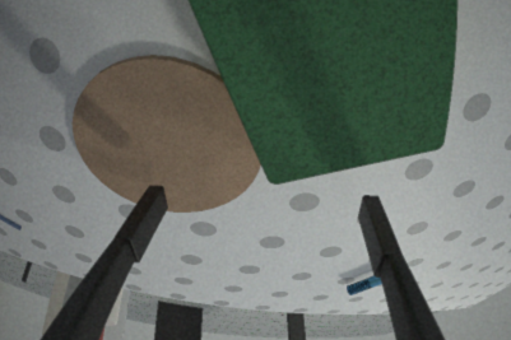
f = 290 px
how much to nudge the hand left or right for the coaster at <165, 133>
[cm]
4.4 to the left
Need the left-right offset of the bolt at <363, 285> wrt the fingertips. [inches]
3.4 to the right
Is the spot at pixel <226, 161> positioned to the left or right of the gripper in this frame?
left
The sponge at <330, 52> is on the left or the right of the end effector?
right
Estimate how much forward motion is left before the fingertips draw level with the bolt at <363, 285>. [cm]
6.5
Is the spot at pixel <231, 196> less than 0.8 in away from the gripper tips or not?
No.
